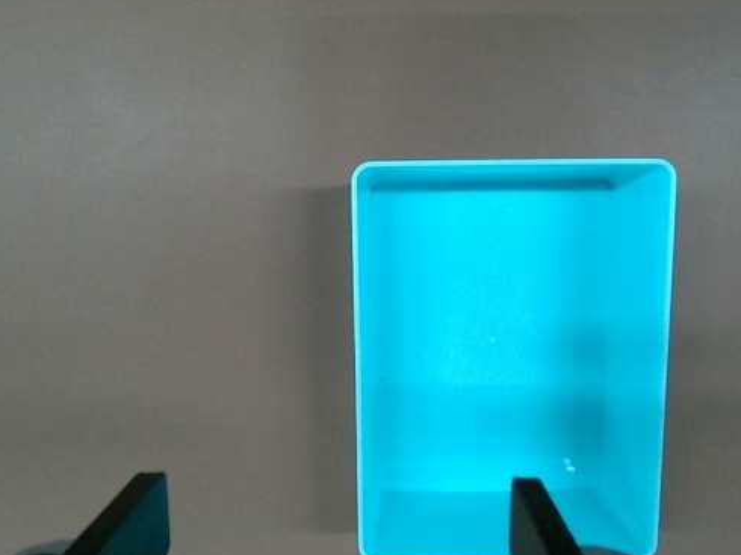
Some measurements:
### The turquoise bin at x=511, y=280 — depth, in centimetres?
54.1 cm

### left/right distance from the fingertips to the turquoise bin
(Unit: centimetres)
13.3 cm right

### wrist camera vertical offset from the tool axis to the turquoise bin
(Unit: centimetres)
1.2 cm up

